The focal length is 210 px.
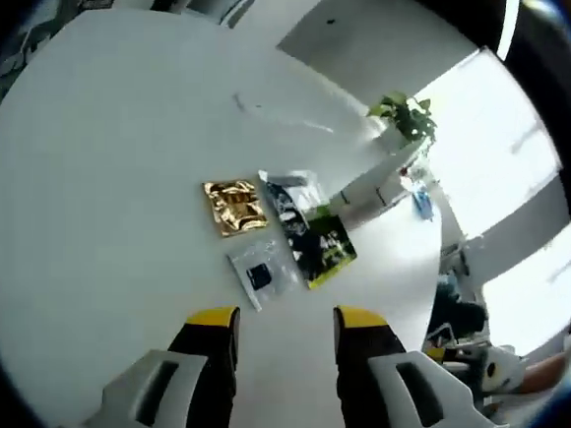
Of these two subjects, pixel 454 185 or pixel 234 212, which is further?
pixel 454 185

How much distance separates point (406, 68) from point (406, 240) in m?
2.520

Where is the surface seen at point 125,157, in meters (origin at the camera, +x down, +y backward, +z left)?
(-0.055, -0.155, 0.157)

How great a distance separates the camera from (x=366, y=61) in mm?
2035

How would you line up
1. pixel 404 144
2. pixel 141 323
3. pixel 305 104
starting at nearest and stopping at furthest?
1. pixel 141 323
2. pixel 305 104
3. pixel 404 144

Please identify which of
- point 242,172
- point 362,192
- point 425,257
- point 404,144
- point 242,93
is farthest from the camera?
point 404,144

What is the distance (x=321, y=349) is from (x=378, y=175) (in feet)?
0.738

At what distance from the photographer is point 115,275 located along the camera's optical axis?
0.369ft

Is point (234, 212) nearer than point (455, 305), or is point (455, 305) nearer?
point (234, 212)

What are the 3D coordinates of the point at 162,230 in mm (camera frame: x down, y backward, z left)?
(14, -155, 104)

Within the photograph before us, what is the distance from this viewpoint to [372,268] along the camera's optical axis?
0.326m

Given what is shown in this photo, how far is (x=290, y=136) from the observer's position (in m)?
0.365

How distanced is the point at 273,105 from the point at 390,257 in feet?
1.302

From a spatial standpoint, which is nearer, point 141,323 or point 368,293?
point 141,323

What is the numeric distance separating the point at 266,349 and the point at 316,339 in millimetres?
63

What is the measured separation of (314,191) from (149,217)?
9.13 inches

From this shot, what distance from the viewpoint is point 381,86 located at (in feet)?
6.699

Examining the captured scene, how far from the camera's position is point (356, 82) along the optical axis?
221.6 centimetres

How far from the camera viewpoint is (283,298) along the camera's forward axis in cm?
19.7

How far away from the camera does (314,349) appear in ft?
0.608

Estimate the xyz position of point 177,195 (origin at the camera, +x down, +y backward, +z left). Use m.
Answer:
(-0.018, -0.179, 0.102)

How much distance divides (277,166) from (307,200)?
2.53 inches

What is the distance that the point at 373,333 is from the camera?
0.248 feet
